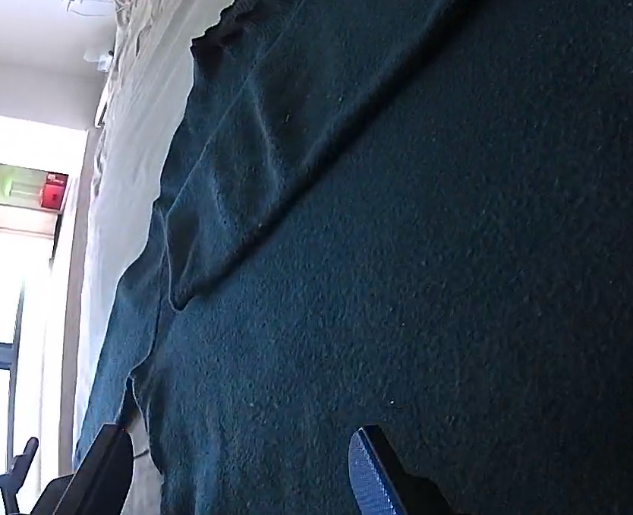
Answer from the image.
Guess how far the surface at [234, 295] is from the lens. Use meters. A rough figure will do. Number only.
0.23
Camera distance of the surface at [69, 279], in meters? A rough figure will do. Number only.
1.49
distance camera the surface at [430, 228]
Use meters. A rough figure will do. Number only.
0.13
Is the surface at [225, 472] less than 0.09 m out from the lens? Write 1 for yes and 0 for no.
0
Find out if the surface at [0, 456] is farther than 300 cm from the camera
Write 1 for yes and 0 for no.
0
